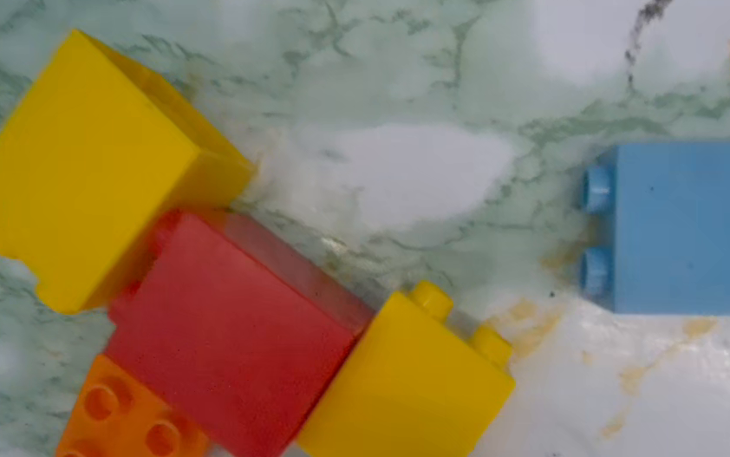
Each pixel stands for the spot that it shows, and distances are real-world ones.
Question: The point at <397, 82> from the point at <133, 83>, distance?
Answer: 56 mm

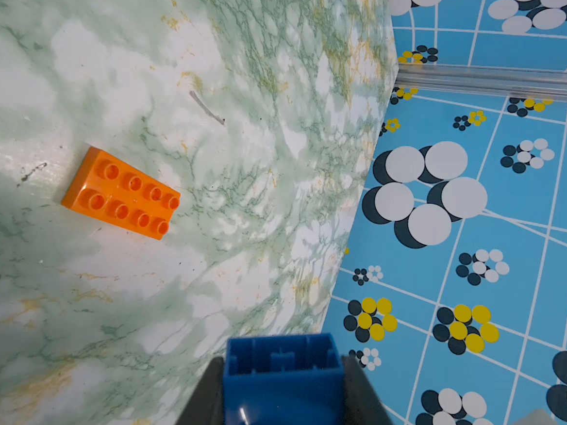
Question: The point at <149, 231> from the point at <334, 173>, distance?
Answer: 351 mm

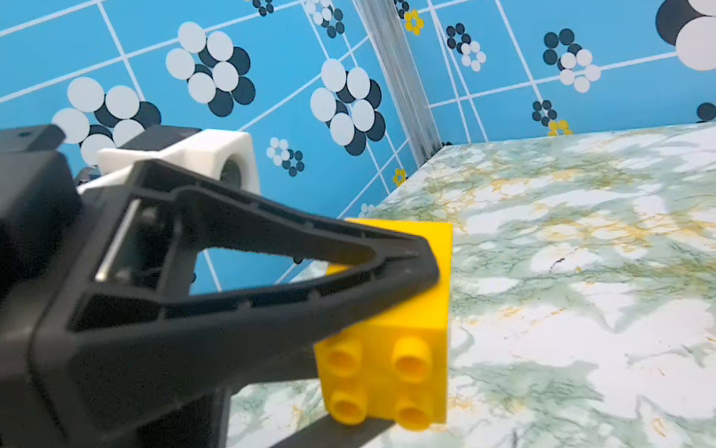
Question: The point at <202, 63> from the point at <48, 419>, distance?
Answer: 601 mm

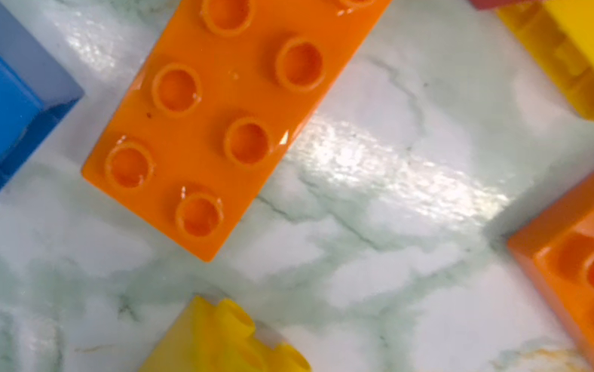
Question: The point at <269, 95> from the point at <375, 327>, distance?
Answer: 59 mm

